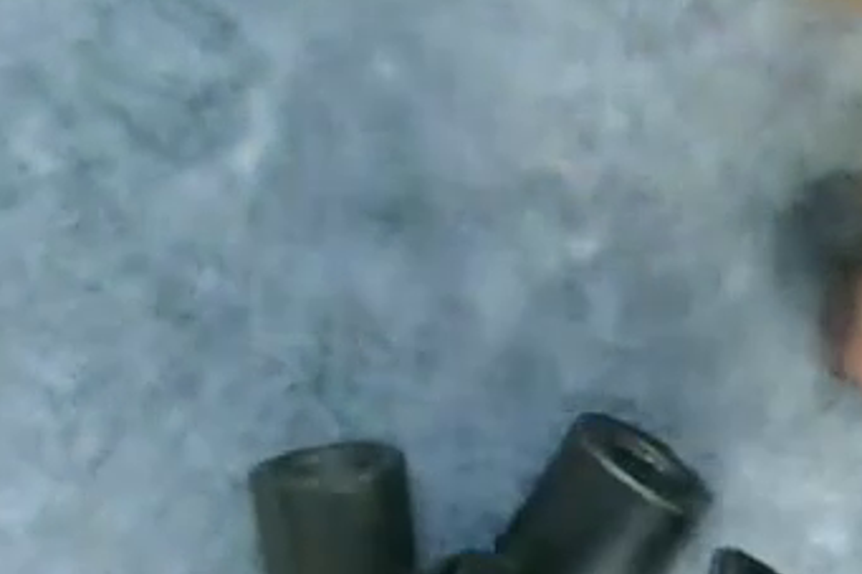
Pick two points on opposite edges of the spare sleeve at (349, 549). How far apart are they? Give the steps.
Actual span ~ 1.7 cm
Edge pixels: (261, 561), (416, 540)
Apparent span = sqrt((416 - 261)**2 + (561 - 540)**2) = 156 px
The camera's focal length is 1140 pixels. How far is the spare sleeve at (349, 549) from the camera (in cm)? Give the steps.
Depth = focal length * actual span / apparent span = 1140 * 1.7 / 156 = 12.4 cm
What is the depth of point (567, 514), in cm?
12.4
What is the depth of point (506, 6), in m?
0.125
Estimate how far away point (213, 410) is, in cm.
13.9
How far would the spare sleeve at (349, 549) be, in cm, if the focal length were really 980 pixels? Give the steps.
Depth = focal length * actual span / apparent span = 980 * 1.7 / 156 = 10.7 cm
